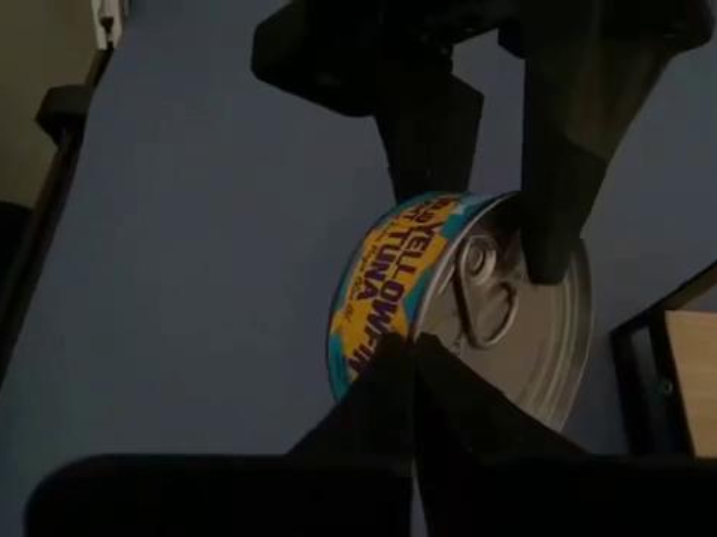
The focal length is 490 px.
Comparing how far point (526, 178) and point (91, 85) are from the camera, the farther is point (91, 85).
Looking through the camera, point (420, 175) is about 15.4 centimetres away.
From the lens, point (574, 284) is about 13.8 centimetres away.
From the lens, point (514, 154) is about 30.3 centimetres away.
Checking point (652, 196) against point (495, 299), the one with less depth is point (495, 299).
